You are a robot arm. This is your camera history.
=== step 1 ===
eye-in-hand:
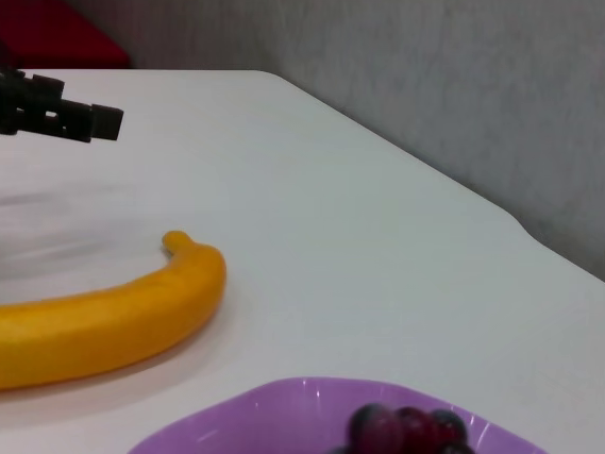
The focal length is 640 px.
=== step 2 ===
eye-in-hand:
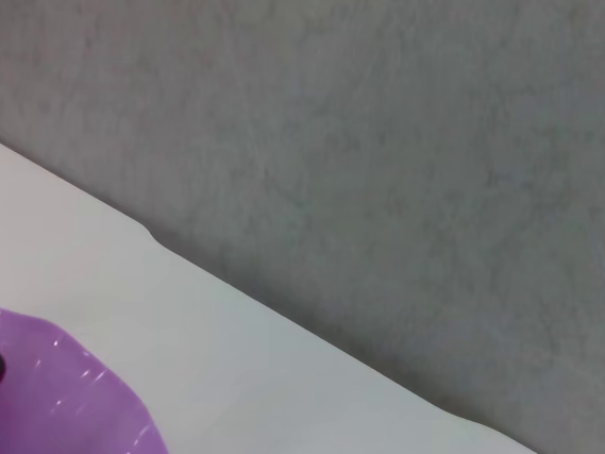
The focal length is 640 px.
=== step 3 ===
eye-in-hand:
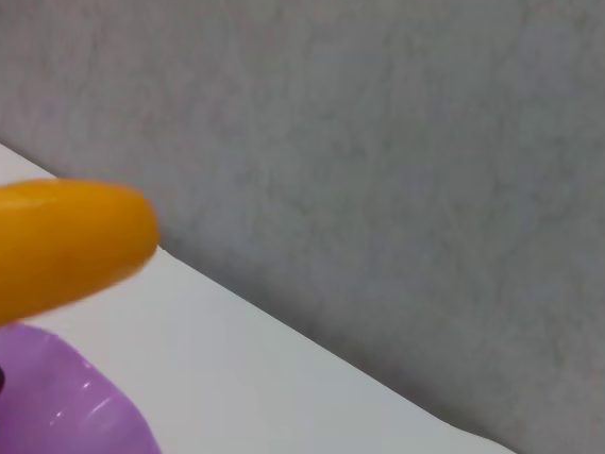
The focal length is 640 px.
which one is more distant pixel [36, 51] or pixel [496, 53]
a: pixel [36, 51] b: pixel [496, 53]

a: pixel [36, 51]

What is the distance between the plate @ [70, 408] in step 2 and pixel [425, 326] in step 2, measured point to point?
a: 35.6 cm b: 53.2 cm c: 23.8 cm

a: 35.6 cm

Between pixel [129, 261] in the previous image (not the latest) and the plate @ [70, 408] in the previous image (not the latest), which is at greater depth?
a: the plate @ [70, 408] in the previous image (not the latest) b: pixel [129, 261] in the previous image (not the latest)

b: pixel [129, 261] in the previous image (not the latest)

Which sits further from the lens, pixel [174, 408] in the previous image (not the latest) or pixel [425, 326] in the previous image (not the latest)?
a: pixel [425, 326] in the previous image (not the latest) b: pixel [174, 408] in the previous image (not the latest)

a: pixel [425, 326] in the previous image (not the latest)

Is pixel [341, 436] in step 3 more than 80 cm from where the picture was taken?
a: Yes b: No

b: No

